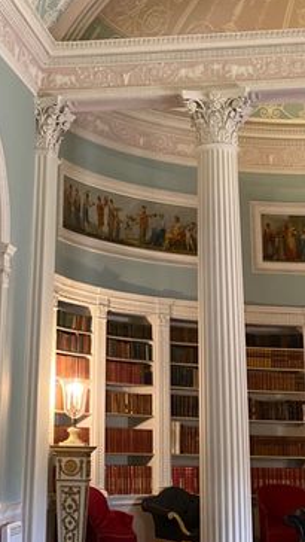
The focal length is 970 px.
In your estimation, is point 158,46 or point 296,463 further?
point 296,463

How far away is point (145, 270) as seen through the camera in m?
14.0

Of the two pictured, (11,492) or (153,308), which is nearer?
(11,492)

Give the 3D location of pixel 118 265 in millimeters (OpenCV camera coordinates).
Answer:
(-481, -79, 13695)

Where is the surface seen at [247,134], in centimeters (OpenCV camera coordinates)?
(147, -209, 1493)

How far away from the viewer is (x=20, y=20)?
9.94m

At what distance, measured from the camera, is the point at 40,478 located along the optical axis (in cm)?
1033

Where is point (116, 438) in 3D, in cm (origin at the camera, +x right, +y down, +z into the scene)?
(-49, 220, 1330)

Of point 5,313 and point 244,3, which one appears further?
point 244,3

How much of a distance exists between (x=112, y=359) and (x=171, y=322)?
1.23m

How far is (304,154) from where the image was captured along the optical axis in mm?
15286

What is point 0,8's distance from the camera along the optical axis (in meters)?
9.49

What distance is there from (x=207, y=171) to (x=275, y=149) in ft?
16.3

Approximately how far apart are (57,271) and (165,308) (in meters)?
2.12

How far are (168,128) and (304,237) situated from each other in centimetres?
273

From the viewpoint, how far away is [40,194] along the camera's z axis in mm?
10806

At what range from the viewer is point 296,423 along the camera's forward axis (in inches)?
578

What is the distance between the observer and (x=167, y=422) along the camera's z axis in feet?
45.1

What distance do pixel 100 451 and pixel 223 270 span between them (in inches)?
148

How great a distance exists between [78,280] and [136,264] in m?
1.21

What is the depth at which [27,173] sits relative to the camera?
1060 centimetres
